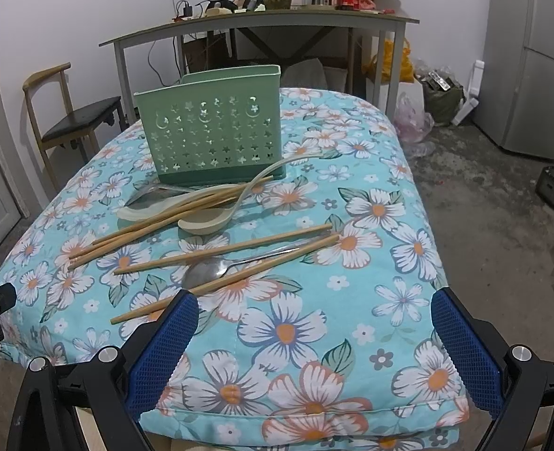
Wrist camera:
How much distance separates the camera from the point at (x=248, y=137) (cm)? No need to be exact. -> 34 cm
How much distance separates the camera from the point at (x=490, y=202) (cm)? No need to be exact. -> 106 cm
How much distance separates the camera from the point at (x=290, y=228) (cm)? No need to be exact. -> 30 cm
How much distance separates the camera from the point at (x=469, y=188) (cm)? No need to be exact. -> 116 cm
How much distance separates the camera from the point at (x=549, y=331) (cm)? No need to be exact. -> 56 cm
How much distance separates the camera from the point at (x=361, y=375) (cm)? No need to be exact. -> 19 cm
